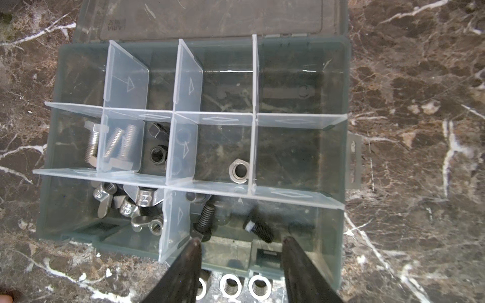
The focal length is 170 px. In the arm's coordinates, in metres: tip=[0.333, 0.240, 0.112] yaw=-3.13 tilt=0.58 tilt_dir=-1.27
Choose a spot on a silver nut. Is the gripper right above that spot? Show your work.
Silver nut: at (240, 164)
Where the gripper would land: (257, 206)
Offset right in the picture ≈ -0.019 m
Offset up in the picture ≈ 0.043 m
Picture right, in the arm's axes = (cos(yaw), sin(yaw)) = (cos(-3.13), sin(-3.13)) = (-1.000, -0.012)
Picture up, in the arm's axes = (-sin(yaw), cos(yaw)) = (0.012, -1.000)
Move = offset right × picture right + offset up × picture up = -0.019 × (-1.000, -0.012) + 0.043 × (0.012, -1.000) = (0.020, -0.043) m
Goal = tip + move = (0.333, 0.240) + (0.020, -0.043) = (0.353, 0.197) m
Distance to move = √(0.020² + (-0.043)²) = 0.047 m
Lined up (within 0.02 m)? 0.047 ≥ 0.02, so no
